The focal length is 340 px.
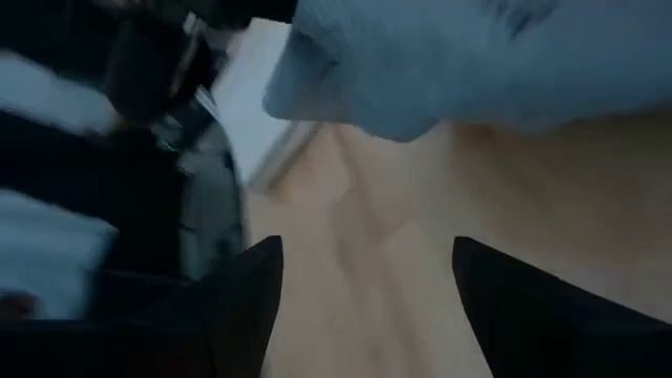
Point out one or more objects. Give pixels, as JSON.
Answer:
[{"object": "cloth", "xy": [474, 53]}]

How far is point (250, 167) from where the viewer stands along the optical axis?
46.9cm

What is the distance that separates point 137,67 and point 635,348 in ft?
0.611

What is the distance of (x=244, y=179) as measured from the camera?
0.474 meters

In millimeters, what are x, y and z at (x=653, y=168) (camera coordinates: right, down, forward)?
(184, -13, 195)

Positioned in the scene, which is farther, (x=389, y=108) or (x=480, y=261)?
(x=389, y=108)

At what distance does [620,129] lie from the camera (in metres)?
0.213

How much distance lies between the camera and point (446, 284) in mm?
261

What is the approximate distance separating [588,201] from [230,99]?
0.529 metres

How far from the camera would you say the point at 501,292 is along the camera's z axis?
0.078 m

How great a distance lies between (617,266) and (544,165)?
7.7 cm

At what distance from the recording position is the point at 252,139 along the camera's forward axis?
48.9 cm

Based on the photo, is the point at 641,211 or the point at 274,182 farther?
the point at 274,182

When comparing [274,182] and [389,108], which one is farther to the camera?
[274,182]

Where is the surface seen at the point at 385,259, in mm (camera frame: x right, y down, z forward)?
(43, 63, 308)

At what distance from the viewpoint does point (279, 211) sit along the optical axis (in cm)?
44.9

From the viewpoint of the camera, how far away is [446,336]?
0.249 metres

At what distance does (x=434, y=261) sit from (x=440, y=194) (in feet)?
0.188
